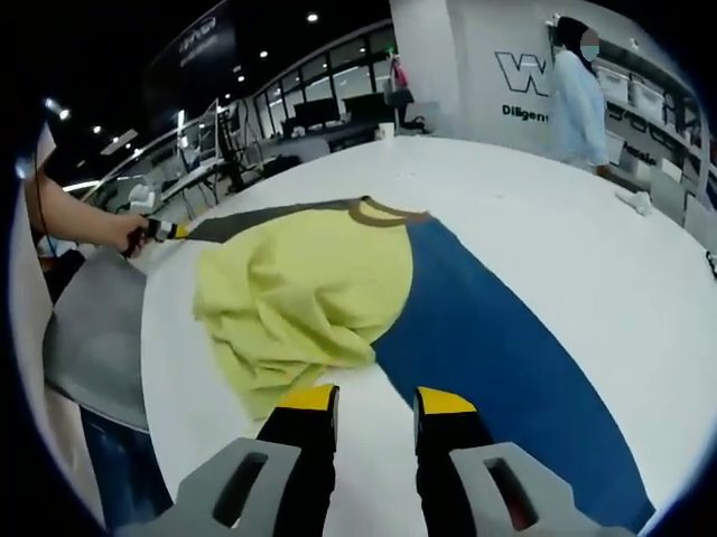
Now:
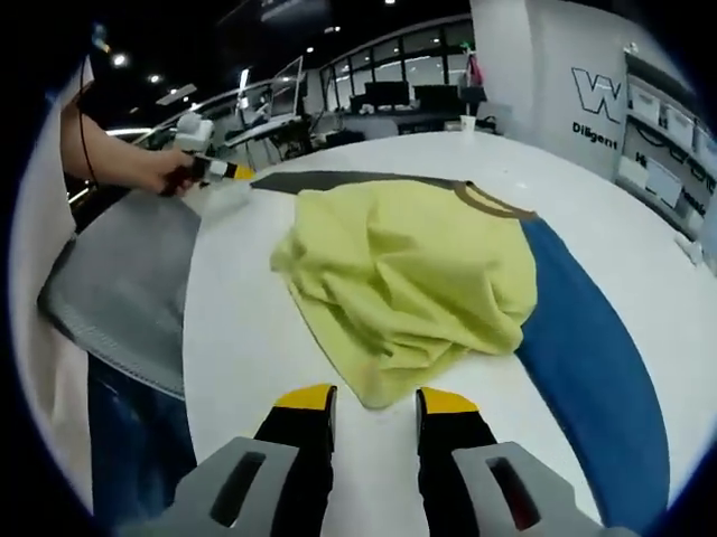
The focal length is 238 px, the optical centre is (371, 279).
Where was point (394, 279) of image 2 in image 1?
[267, 314]
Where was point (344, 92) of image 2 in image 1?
[278, 116]
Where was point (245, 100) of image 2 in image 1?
[185, 138]
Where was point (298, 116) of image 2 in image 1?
[221, 159]
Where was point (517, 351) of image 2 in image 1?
[377, 361]
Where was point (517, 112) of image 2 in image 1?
[444, 107]
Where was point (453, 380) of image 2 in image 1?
hidden
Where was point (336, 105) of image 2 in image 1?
[272, 131]
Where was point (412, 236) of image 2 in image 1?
[281, 273]
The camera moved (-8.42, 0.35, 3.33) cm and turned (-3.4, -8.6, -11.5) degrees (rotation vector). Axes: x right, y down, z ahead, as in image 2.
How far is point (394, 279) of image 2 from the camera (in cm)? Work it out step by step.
In image 1: (267, 314)
Lens distortion: too large to triangulate
Estimated depth: about 17.9 cm
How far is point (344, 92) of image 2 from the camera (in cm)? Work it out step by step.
In image 1: (278, 116)
Lens distortion: too large to triangulate
Estimated depth: about 443.4 cm
